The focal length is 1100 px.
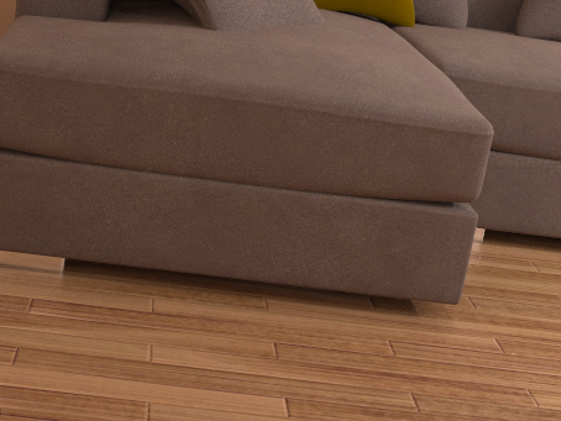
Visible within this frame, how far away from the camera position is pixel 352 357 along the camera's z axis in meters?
2.58

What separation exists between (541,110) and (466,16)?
2.70 ft

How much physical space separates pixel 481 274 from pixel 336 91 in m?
0.86

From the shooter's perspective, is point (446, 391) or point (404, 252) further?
point (404, 252)

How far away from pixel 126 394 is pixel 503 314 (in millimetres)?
1175

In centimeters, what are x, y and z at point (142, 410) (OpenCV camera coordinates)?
(-27, 39, 218)

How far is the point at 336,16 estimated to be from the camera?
12.2 ft

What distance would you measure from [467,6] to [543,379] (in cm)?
184

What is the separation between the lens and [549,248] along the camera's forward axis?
3.58 metres

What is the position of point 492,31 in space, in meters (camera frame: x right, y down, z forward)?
(0.79, -0.67, 4.17)

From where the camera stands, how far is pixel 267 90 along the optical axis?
2.63 m

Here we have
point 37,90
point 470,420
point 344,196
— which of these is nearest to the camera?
point 470,420

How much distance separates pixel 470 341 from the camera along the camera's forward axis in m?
2.78

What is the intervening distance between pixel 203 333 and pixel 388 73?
2.84 ft

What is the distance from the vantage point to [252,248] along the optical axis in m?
2.74

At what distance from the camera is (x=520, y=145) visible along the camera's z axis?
3.40 metres

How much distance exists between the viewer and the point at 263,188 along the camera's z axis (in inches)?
106

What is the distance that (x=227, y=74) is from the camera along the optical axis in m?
2.65

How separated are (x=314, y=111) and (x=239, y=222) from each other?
334 mm

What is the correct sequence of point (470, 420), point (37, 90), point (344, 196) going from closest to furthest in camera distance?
1. point (470, 420)
2. point (37, 90)
3. point (344, 196)

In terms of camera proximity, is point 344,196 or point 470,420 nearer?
point 470,420

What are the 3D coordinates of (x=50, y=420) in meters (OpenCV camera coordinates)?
(-0.44, 0.40, 2.09)
